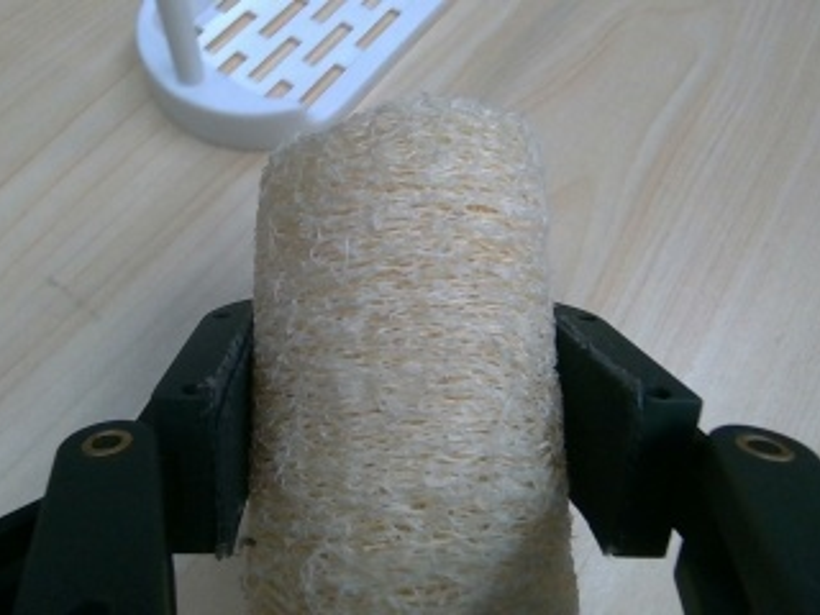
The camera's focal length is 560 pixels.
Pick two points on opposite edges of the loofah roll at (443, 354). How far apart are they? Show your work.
Real size ≈ 4.2 cm
Endpoints: (257, 354), (554, 354)
Size in the image = 554 − 257 = 297 px
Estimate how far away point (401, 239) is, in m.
0.072
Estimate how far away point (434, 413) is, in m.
0.066
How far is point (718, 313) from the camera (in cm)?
15.3
